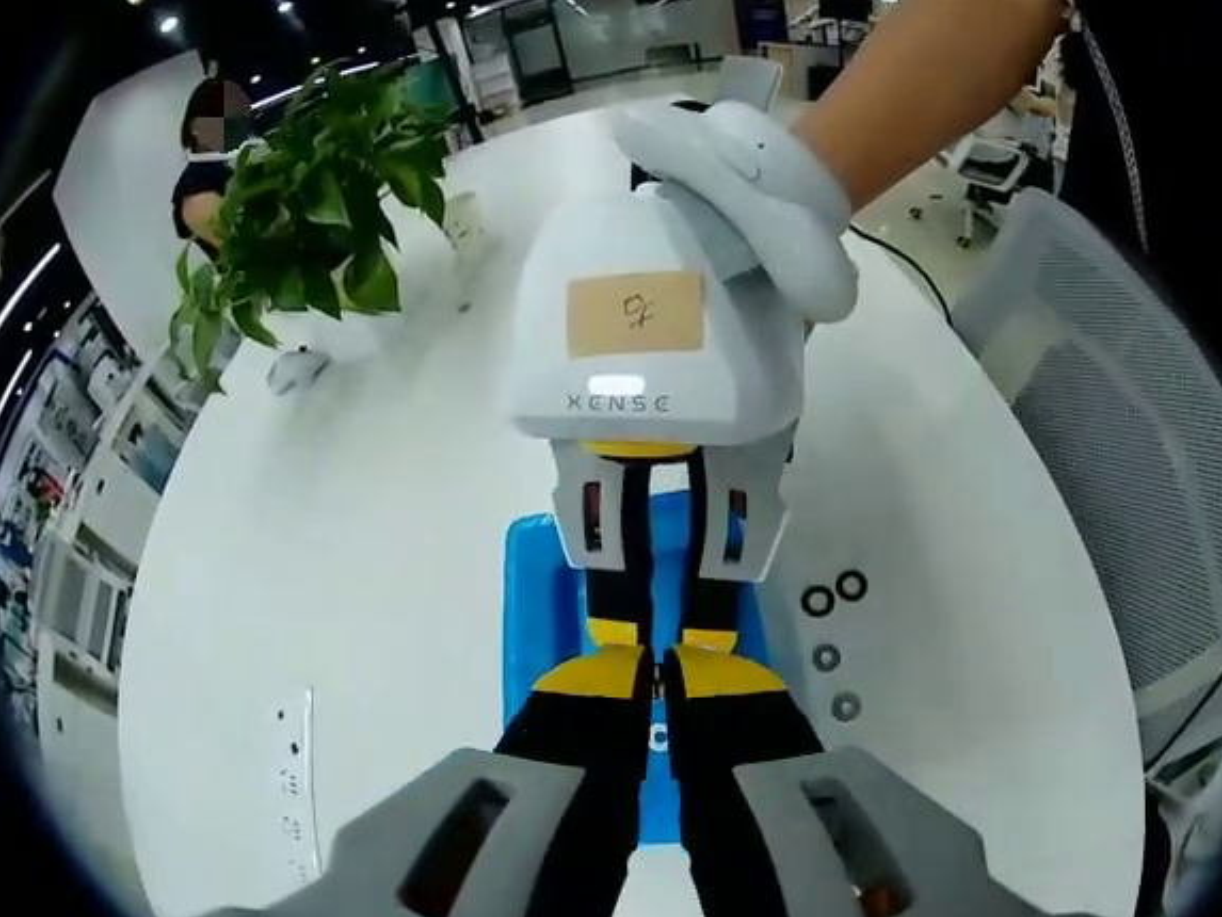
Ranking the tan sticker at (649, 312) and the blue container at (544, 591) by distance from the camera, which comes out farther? The blue container
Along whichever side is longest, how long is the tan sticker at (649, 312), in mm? 25mm
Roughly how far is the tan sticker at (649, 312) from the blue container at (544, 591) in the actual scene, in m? 0.206m
